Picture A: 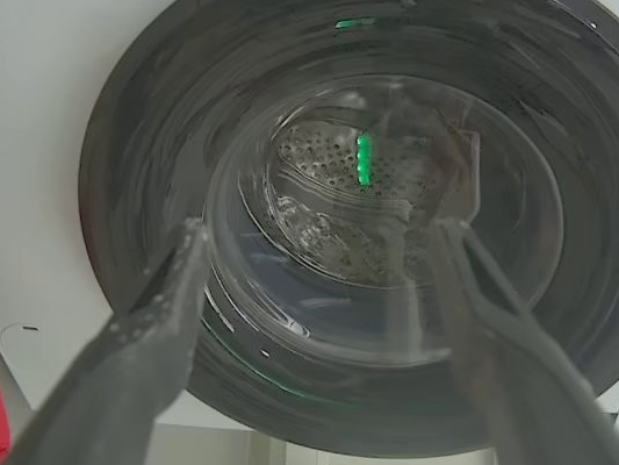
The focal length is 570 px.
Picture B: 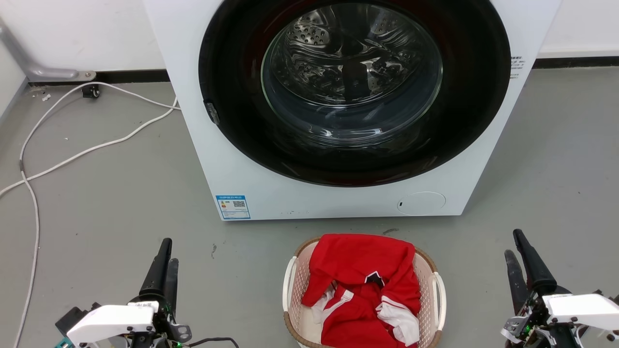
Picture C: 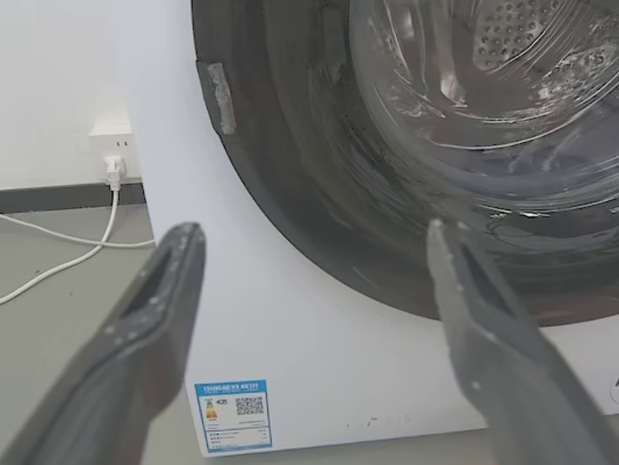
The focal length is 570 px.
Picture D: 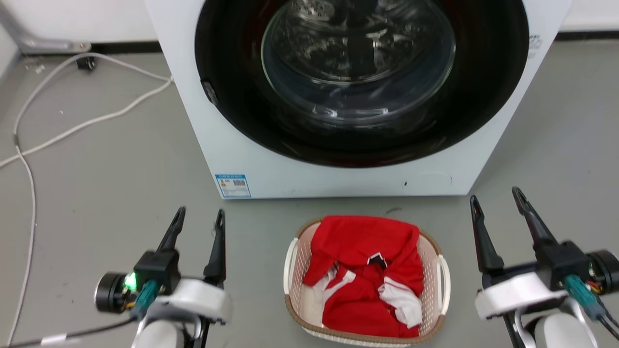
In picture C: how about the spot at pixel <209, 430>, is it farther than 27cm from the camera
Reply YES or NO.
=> YES
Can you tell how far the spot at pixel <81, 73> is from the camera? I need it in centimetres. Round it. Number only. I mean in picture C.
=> 102
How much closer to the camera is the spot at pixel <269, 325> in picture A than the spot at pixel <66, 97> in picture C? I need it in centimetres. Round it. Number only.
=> 47
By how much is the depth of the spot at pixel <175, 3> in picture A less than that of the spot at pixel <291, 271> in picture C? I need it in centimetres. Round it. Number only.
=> 11
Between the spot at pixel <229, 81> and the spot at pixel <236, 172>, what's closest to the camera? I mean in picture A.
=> spot at pixel <229, 81>
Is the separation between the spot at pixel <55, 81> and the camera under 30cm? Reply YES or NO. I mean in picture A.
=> NO
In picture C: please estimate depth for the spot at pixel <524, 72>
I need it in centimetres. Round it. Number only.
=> 44
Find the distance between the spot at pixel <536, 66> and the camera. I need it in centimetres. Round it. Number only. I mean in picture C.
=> 44
